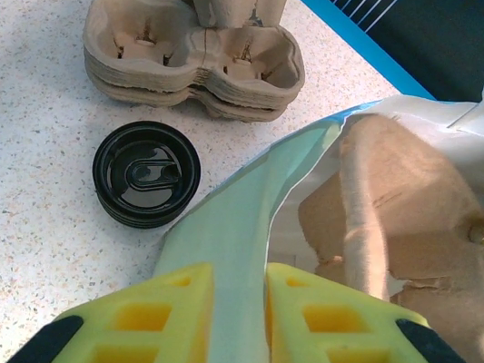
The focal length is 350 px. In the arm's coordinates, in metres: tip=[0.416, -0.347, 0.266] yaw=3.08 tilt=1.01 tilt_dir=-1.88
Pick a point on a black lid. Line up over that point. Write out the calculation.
Black lid: pixel (147, 165)
Going straight down, the gripper lands at: (133, 319)
Offset right in the image ~ -0.010 m (measured in the arm's xy plane; from this camera angle, the point appears right of the landing spot)
Offset up in the image ~ 0.125 m
Image right, in the arm's axes = (cos(yaw), sin(yaw)) = (cos(3.08), sin(3.08)) = (-0.998, 0.062)
Image up, in the arm's axes = (-sin(yaw), cos(yaw)) = (-0.062, -0.998)
Move = offset right * image right + offset up * image up = -0.010 * (-0.998, 0.062) + 0.125 * (-0.062, -0.998) = (0.002, -0.125) m
Target = tip + move = (0.416, -0.347) + (0.002, -0.125) = (0.418, -0.472) m
Distance to move = sqrt(0.002**2 + (-0.125)**2) = 0.125 m
Lined up before the move (within 0.02 m)? 0.125 >= 0.02, so no
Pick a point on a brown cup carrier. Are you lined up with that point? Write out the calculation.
Brown cup carrier: pixel (203, 38)
Going straight down, the gripper lands at: (133, 319)
Offset right in the image ~ 0.022 m
Offset up in the image ~ 0.242 m
Image right, in the arm's axes = (cos(yaw), sin(yaw)) = (cos(3.08), sin(3.08)) = (-0.998, 0.062)
Image up, in the arm's axes = (-sin(yaw), cos(yaw)) = (-0.062, -0.998)
Move = offset right * image right + offset up * image up = 0.022 * (-0.998, 0.062) + 0.242 * (-0.062, -0.998) = (-0.037, -0.240) m
Target = tip + move = (0.416, -0.347) + (-0.037, -0.240) = (0.379, -0.587) m
Distance to move = sqrt((-0.037)**2 + (-0.240)**2) = 0.243 m
Lined up (within 0.02 m)? 0.243 >= 0.02, so no
